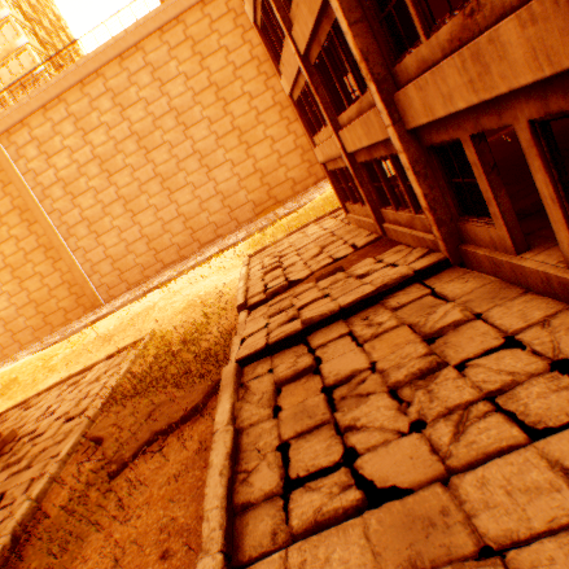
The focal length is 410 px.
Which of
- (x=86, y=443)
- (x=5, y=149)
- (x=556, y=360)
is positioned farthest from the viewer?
(x=5, y=149)

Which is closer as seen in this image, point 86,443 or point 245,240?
point 86,443

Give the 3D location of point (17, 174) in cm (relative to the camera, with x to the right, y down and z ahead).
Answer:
(-2409, -992, 3503)

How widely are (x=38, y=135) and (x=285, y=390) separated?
126 feet

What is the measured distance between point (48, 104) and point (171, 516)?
38996mm

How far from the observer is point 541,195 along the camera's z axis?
5572 mm

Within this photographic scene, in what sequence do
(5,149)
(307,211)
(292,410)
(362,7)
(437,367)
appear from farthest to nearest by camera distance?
1. (5,149)
2. (307,211)
3. (362,7)
4. (292,410)
5. (437,367)

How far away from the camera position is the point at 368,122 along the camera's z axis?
9713mm

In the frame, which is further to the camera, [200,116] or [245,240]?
[200,116]

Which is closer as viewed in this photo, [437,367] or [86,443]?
[437,367]

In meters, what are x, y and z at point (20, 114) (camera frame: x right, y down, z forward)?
(-23.11, -14.81, 34.10)

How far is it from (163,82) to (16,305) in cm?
2521

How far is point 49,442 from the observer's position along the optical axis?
478 inches

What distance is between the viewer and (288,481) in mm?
4958

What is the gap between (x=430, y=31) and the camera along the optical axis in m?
6.08

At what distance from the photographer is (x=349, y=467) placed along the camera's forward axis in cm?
485

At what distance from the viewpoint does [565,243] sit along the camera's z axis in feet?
18.4

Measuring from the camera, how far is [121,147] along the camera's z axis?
117 feet

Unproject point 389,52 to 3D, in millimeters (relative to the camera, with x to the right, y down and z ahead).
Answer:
(1749, -3978, 7530)

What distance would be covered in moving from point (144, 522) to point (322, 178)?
34.4 meters

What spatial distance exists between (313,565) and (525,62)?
5.27 metres

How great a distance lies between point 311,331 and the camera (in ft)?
29.4

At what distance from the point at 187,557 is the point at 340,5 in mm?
8973
